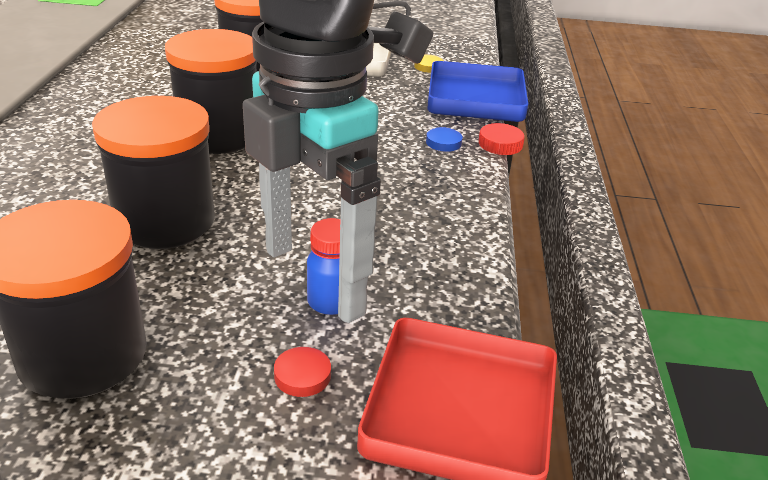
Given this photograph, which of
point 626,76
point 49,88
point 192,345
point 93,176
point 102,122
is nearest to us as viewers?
point 192,345

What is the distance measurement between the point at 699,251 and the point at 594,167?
50.80 inches

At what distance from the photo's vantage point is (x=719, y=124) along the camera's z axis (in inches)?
111.70

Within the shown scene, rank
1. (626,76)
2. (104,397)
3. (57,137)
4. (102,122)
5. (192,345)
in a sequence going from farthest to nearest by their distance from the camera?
(626,76), (57,137), (102,122), (192,345), (104,397)

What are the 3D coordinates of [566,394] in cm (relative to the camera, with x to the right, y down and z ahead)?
(20.1, 17.0, 81.1)

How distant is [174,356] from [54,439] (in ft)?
0.349

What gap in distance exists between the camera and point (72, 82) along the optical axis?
0.992 meters

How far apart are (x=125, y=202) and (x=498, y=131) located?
456mm

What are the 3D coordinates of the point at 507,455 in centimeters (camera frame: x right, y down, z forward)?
(8.7, 15.2, 52.1)

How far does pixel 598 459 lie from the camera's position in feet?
2.151

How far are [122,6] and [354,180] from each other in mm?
957

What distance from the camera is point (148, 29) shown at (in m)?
1.168

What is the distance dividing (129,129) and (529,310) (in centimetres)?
138.7

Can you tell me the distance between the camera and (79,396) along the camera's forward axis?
0.537m

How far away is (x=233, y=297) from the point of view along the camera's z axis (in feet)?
2.127

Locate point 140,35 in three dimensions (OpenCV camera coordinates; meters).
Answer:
(-0.378, -0.318, 1.145)

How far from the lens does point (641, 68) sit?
3.270m

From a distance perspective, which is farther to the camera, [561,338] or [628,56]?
[628,56]

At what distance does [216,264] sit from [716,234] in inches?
74.99

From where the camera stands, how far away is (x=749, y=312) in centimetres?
191.0

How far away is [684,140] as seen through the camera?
270.8 cm

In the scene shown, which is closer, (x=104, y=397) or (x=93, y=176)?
(x=104, y=397)
